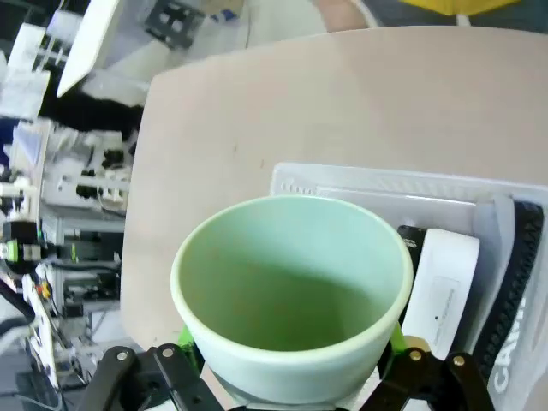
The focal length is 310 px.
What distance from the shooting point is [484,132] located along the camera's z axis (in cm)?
25.4

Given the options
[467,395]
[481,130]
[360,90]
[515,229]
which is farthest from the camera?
[360,90]

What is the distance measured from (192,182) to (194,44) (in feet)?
6.162

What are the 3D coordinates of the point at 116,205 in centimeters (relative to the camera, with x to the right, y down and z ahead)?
(-112.5, -5.4, 202.3)

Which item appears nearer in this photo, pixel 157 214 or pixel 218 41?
pixel 157 214

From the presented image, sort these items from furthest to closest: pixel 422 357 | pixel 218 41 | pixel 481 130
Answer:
pixel 218 41
pixel 481 130
pixel 422 357

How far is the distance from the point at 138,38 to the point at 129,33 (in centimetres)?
8.9

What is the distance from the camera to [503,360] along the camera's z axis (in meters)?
0.213

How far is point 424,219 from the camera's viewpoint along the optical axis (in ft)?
0.946

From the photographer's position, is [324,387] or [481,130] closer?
[324,387]

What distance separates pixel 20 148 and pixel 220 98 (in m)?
1.568

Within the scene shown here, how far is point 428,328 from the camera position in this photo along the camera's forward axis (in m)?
0.215

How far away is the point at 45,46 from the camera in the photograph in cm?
263.0

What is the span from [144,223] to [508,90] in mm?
631

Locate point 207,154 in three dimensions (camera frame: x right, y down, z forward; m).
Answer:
(-0.108, -0.093, 0.486)

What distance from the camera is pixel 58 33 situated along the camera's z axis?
8.731ft

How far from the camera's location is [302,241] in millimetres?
130

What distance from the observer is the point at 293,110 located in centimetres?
39.2

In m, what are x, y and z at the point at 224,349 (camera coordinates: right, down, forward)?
(-0.013, 0.036, 0.075)

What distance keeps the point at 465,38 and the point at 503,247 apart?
23.9cm

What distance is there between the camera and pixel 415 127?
0.979 ft

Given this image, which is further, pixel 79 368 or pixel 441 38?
pixel 79 368

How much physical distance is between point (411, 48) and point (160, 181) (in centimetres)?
47.6
